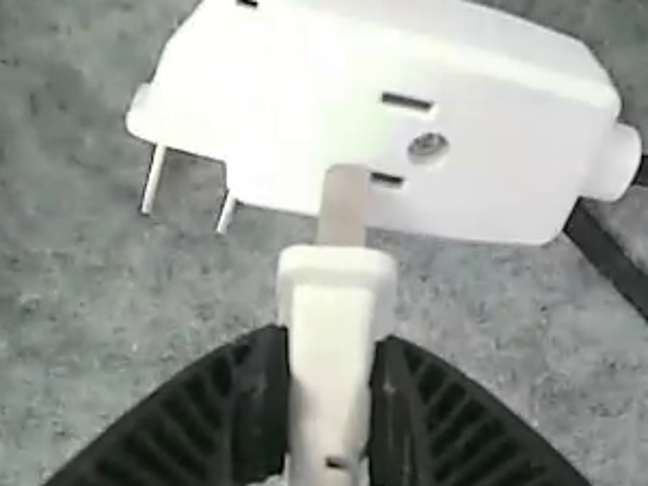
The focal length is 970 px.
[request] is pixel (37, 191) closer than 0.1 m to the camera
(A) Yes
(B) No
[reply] B
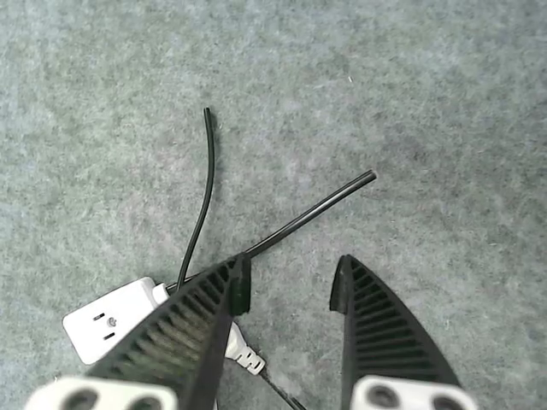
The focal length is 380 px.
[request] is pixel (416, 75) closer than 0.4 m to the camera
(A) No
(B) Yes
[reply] B
